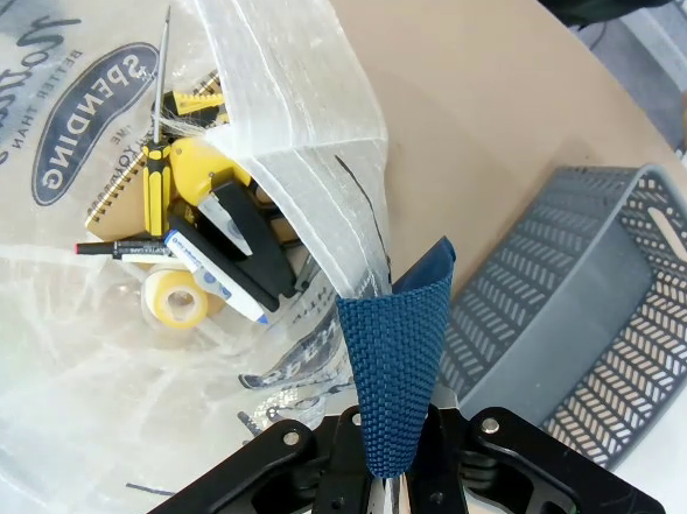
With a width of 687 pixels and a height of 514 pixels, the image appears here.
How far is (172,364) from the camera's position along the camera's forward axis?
0.341 m

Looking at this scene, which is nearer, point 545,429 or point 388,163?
point 388,163

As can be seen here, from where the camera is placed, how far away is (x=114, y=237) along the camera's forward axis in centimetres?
28.1

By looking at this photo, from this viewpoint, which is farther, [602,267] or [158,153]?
[602,267]

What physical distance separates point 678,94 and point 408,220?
184.7cm

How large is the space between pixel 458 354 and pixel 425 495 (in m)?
0.274

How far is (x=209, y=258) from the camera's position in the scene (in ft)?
0.927

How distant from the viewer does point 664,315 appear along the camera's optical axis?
1.289 feet

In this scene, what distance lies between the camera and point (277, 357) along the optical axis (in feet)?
1.113

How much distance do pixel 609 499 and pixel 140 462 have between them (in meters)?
0.407

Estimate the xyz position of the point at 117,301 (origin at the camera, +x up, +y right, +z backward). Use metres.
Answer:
(-0.036, -0.187, -0.316)

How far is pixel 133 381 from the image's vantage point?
0.333 m

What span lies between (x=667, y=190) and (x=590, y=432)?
28.5 centimetres

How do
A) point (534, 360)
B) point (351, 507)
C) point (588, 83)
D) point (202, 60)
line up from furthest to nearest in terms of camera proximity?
point (534, 360) > point (588, 83) > point (202, 60) > point (351, 507)

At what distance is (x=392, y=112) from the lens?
35.4 cm

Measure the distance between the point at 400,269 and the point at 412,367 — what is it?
0.999ft

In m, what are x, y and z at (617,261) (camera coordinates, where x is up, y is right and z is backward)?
(-0.004, 0.312, -0.415)

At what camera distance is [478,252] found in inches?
15.53

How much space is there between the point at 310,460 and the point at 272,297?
22.3cm

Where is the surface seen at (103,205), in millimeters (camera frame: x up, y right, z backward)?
(37, -171, -269)

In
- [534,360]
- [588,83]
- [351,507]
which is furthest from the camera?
[534,360]

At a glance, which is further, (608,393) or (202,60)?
(608,393)

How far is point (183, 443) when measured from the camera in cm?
35.3
